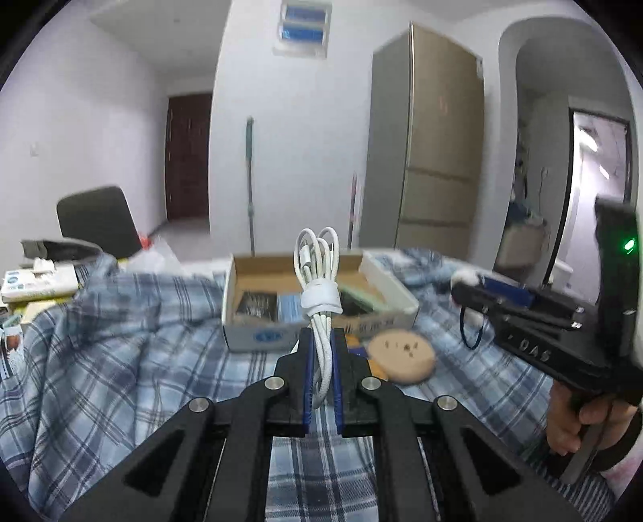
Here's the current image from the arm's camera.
true distance pixel 489,284 to pixel 465,231 - 1.28m
pixel 465,231 distance from viewpoint - 1.24m
distance pixel 316,138 to pixel 297,197 - 0.38m
direct distance pixel 474,248–pixel 359,117 - 1.13m
pixel 316,138 depth - 1.30m
